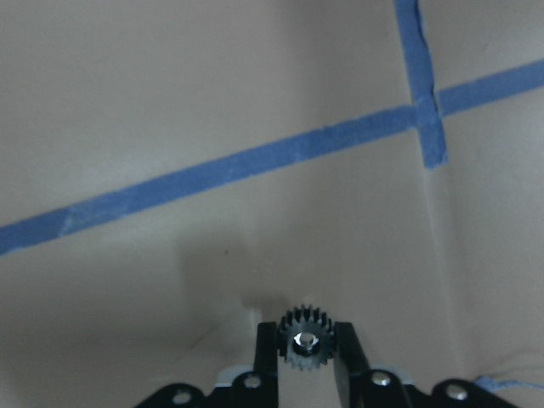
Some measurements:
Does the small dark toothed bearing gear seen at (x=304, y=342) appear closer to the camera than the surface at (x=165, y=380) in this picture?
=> Yes
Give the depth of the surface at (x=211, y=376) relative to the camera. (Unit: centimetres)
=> About 16.5 cm
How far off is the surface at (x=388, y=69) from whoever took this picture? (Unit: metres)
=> About 0.145 m
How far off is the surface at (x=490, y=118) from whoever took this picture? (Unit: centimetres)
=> About 15.3 cm
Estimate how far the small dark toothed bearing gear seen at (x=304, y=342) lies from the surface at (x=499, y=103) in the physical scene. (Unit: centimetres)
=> About 11.7 cm
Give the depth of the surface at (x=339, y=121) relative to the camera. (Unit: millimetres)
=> About 147 mm
